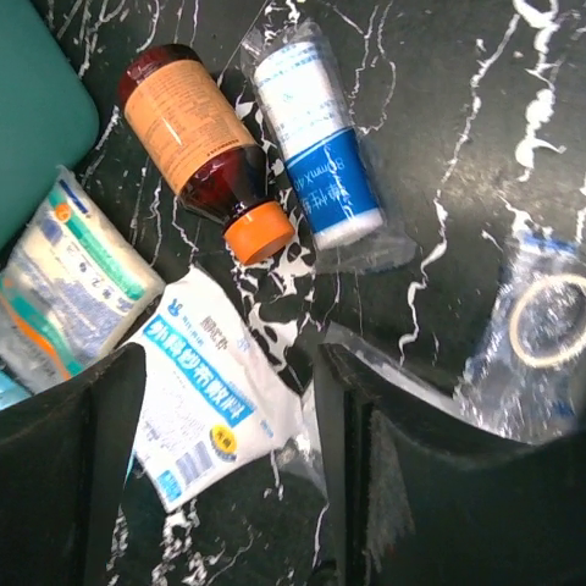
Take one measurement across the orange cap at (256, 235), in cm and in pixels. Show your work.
Physical size: about 2.7 cm
Edge pixels: (233, 251), (286, 216)
Size in the image = sqrt((286 - 233)^2 + (251 - 216)^2) = 64 px
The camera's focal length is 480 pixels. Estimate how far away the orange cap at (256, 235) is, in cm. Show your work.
Depth = focal length * physical size / size in the image = 480 * 2.7 / 64 = 20.2 cm
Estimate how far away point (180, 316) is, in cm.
24.1
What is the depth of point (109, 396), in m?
0.106
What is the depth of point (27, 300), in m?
0.284
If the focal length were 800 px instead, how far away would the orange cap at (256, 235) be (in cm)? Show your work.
Depth = focal length * physical size / size in the image = 800 * 2.7 / 64 = 33.8 cm
